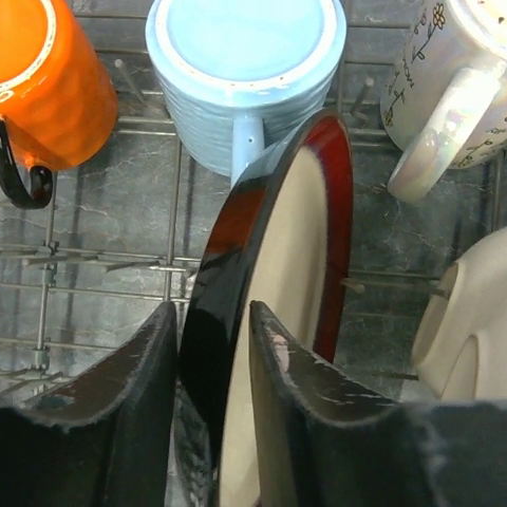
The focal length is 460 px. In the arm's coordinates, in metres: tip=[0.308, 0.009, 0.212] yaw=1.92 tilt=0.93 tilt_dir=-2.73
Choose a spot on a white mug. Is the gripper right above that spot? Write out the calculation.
White mug: pixel (499, 57)
Where the gripper would land: (212, 312)
Error right in the image ≈ 0.117 m
Error up in the image ≈ 0.101 m
Image right, in the arm's axes = (cos(yaw), sin(yaw)) = (cos(1.92), sin(1.92)) = (-0.342, 0.940)
Image up, in the arm's axes = (-sin(yaw), cos(yaw)) = (-0.940, -0.342)
Move = error right * image right + error up * image up = 0.117 * (-0.342, 0.940) + 0.101 * (-0.940, -0.342) = (-0.135, 0.075) m
New position = tip + move = (0.308, 0.009) + (-0.135, 0.075) = (0.173, 0.084) m
Length of the move = sqrt((-0.135)^2 + 0.075^2) = 0.154 m
Lined up (within 0.02 m)? 0.154 >= 0.02, so no
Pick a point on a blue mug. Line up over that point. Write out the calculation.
Blue mug: pixel (243, 53)
Where the gripper would land: (212, 312)
Error right in the image ≈ 0.010 m
Error up in the image ≈ 0.121 m
Image right, in the arm's axes = (cos(yaw), sin(yaw)) = (cos(1.92), sin(1.92)) = (-0.342, 0.940)
Image up, in the arm's axes = (-sin(yaw), cos(yaw)) = (-0.940, -0.342)
Move = error right * image right + error up * image up = 0.010 * (-0.342, 0.940) + 0.121 * (-0.940, -0.342) = (-0.117, -0.032) m
New position = tip + move = (0.308, 0.009) + (-0.117, -0.032) = (0.191, -0.023) m
Length of the move = sqrt((-0.117)^2 + (-0.032)^2) = 0.121 m
Lined up before moving (within 0.02 m)? 0.121 >= 0.02, so no
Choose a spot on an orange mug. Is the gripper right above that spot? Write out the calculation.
Orange mug: pixel (14, 69)
Where the gripper would land: (212, 312)
Error right in the image ≈ -0.105 m
Error up in the image ≈ 0.117 m
Image right, in the arm's axes = (cos(yaw), sin(yaw)) = (cos(1.92), sin(1.92)) = (-0.342, 0.940)
Image up, in the arm's axes = (-sin(yaw), cos(yaw)) = (-0.940, -0.342)
Move = error right * image right + error up * image up = -0.105 * (-0.342, 0.940) + 0.117 * (-0.940, -0.342) = (-0.074, -0.139) m
New position = tip + move = (0.308, 0.009) + (-0.074, -0.139) = (0.234, -0.130) m
Length of the move = sqrt((-0.074)^2 + (-0.139)^2) = 0.157 m
Lined up (within 0.02 m)? 0.157 >= 0.02, so no
